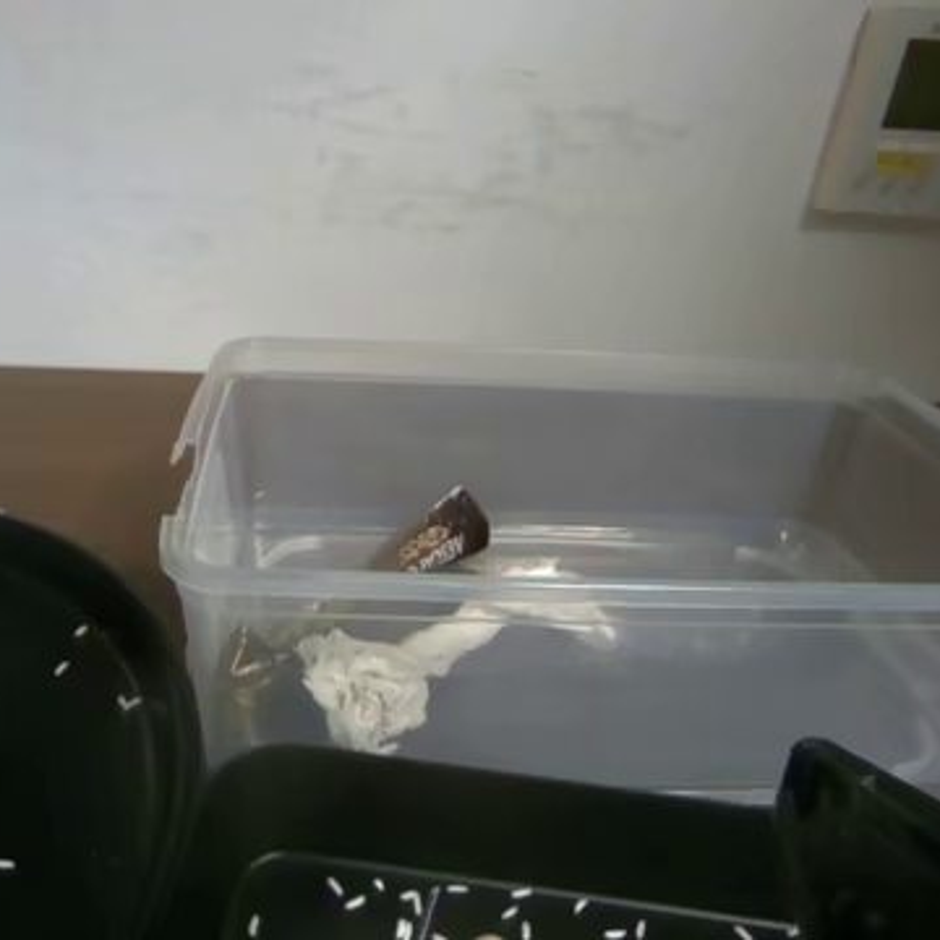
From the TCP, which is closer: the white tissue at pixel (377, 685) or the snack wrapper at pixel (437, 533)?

The white tissue.

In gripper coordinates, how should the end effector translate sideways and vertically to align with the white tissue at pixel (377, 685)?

Right 0.002 m / down 0.104 m.

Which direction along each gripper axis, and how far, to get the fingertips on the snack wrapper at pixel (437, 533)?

Right 0.030 m / down 0.119 m / forward 0.271 m.

